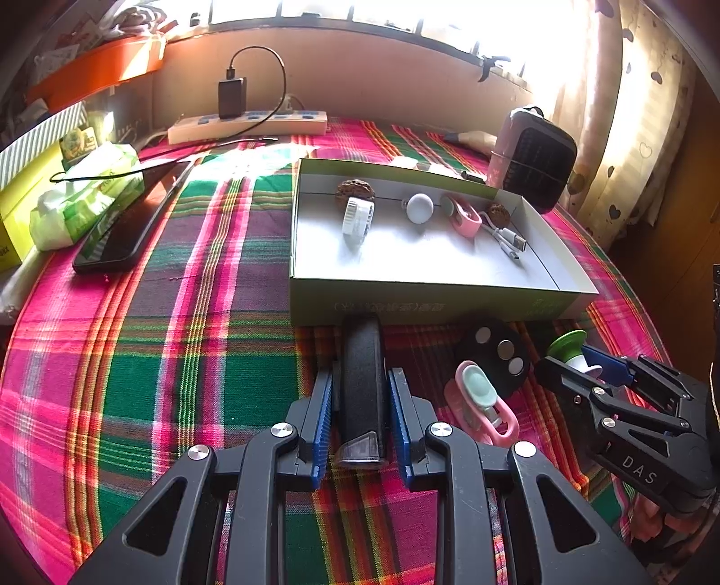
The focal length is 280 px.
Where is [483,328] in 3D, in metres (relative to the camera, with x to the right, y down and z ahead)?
(0.069, 0.013, 0.144)

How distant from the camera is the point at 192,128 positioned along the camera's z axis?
296 millimetres

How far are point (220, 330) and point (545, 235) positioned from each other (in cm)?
29.2

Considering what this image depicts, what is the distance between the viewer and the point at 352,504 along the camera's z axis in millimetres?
96

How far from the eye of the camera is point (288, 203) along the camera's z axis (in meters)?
0.220

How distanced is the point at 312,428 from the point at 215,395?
0.065 meters

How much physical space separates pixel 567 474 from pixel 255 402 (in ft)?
0.602

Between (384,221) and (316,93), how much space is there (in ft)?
1.360

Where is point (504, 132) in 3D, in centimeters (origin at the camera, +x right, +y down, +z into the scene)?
(17.6, -21.1, 25.6)

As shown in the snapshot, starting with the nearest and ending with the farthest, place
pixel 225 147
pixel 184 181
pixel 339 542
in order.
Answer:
pixel 339 542
pixel 184 181
pixel 225 147

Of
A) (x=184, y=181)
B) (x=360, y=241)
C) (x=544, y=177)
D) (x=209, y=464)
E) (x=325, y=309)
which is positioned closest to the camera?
(x=209, y=464)

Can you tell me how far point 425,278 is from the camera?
0.188 metres

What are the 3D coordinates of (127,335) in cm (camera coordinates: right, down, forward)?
(-13.6, 1.8, 12.0)

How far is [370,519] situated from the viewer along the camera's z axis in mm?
92

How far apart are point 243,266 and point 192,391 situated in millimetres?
87

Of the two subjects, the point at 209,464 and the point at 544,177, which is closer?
the point at 209,464

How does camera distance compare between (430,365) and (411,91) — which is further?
(411,91)

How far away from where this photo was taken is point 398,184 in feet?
0.774

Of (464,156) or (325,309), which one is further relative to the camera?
(464,156)

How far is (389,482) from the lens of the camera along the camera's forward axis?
104mm

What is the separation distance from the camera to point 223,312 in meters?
0.143

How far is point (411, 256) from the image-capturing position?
20.0cm

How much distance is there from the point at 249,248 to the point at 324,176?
9.6cm
